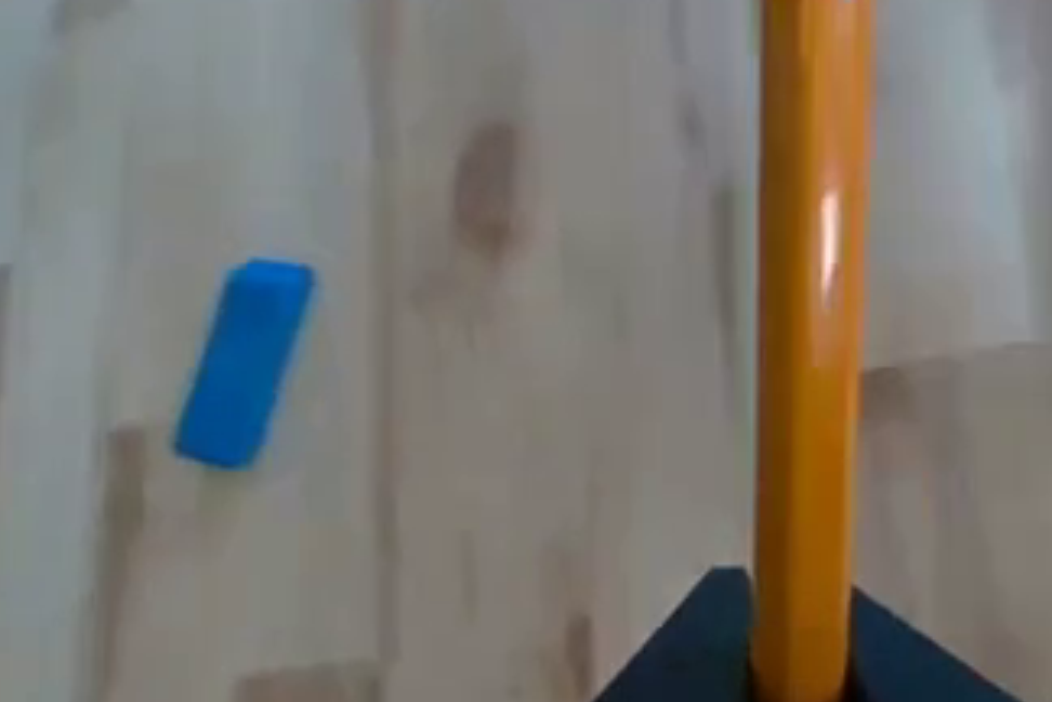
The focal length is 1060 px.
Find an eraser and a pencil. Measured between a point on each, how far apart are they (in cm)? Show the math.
Eraser: pixel (241, 362), depth ≈ 23.9 cm
Pencil: pixel (803, 238), depth ≈ 7.2 cm
Offset across the image ≈ 10.9 cm
Depth offset = 23.9 - 7.2 = 16.7 cm
Straight-line distance = √(offset across the image² + depth offset²) = √(10.9² + 16.7²) = 19.9 cm
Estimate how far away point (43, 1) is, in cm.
30.9
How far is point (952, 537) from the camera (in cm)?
17.4
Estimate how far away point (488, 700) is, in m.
0.200
